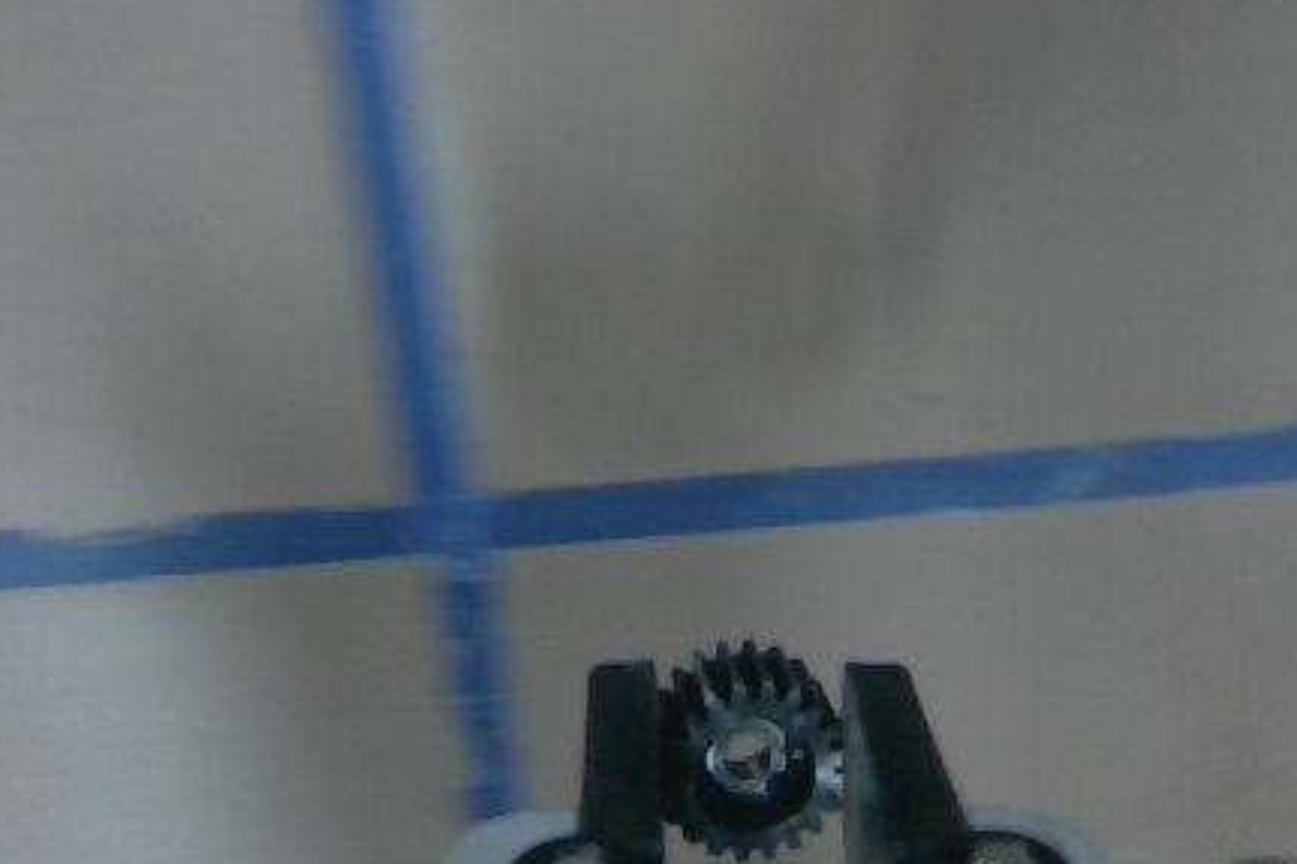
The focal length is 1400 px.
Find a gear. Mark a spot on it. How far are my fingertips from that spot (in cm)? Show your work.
Where the fingertips would meet: at (748, 750), depth ≈ 16.0 cm
Gear: at (747, 717), depth ≈ 14.7 cm
Ahead = object depth - fingertip depth = 14.7 - 16.0 = -1.3 cm
Right of the fingertips ≈ -0.1 cm
Down from the fingertips ≈ -0.8 cm
Straight-line distance = √(ahead² + right² + down²) = √((-1.3)² + (-0.1)² + (-0.8)²) = 1.5 cm
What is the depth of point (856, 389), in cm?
22.7
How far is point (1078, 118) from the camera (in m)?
0.220
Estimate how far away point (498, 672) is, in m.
0.233
